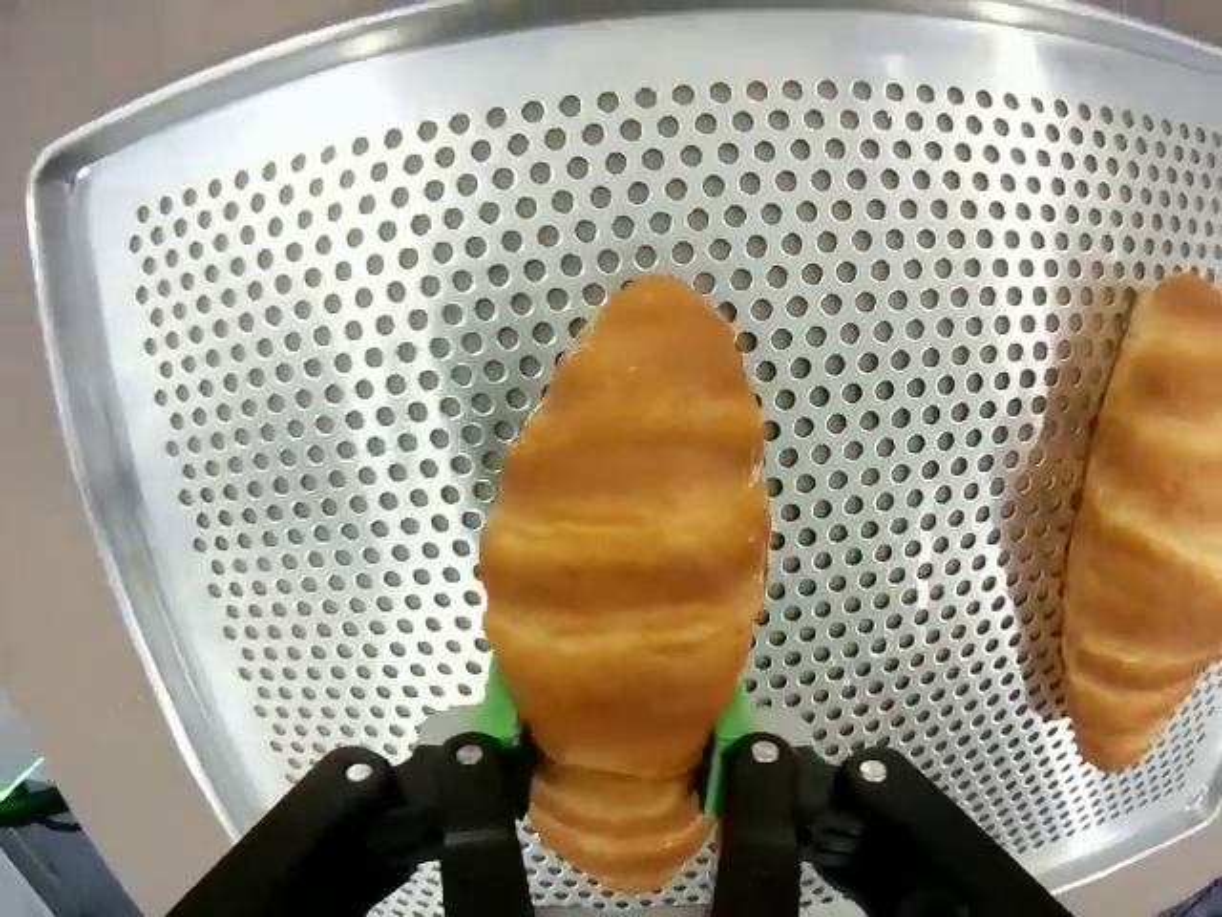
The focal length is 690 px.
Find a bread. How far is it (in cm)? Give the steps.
Position in the image: (625, 535)
Edge pixels: (482, 547), (756, 610)
Size in the image = √((756 − 482)² + (610 − 547)²) = 281 px
True size ≈ 5.0 cm
Depth = focal length × true size / size in the image = 690 × 5.0 / 281 = 12.3 cm
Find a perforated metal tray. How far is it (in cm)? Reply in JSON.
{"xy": [325, 258], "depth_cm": 14.5}
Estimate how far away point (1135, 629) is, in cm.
13.5
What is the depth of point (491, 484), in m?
0.16
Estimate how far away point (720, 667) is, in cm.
11.3
